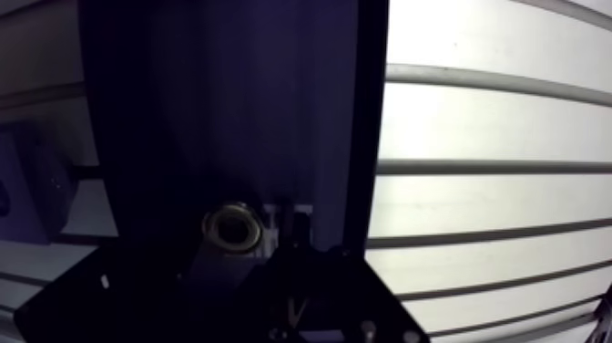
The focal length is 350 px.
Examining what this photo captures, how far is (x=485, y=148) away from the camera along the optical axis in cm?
17.5

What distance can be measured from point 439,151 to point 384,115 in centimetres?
3.8

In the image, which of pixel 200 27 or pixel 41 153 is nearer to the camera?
pixel 200 27

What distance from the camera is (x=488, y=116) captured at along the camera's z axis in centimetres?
16.7

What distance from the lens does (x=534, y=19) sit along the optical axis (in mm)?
141

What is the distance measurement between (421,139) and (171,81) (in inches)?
4.98

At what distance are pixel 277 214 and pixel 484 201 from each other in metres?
0.12

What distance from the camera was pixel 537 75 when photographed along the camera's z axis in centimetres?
15.5

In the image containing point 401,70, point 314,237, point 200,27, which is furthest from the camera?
point 314,237

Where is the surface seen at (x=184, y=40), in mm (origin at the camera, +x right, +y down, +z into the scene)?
(-53, -63, 141)

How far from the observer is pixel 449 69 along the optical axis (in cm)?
16.0

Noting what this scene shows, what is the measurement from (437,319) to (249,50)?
0.751 feet

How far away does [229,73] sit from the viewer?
150 millimetres

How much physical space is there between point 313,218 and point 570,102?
0.17 meters

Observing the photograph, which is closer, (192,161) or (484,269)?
(192,161)

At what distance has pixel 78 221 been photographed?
0.632 feet

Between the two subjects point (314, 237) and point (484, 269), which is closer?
point (314, 237)

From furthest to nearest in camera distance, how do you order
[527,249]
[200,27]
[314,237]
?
1. [527,249]
2. [314,237]
3. [200,27]

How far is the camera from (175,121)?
15.8 centimetres

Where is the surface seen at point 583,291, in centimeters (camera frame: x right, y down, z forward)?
(27.2, 10.7, 24.4)

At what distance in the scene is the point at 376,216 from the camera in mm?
194

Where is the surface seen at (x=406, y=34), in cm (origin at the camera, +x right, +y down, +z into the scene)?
(4.9, -6.9, 14.8)

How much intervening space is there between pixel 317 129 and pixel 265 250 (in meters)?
0.07
